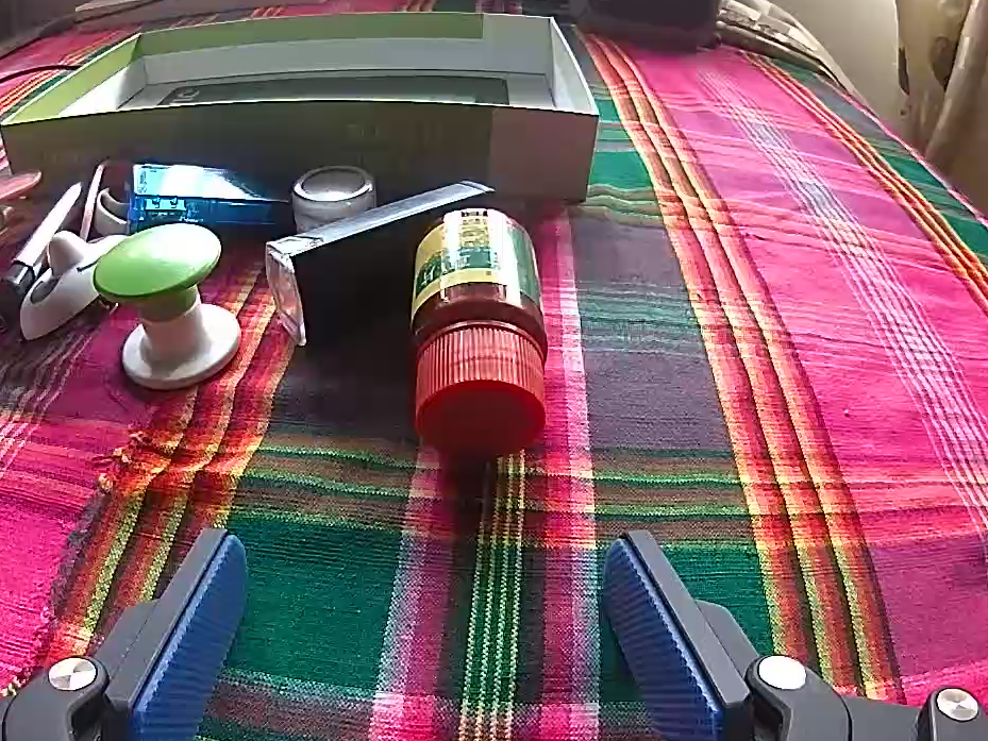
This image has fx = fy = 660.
<question>Can the hand, opened 2 in, get around the orange ribbed cap?</question>
<answer>Yes.</answer>
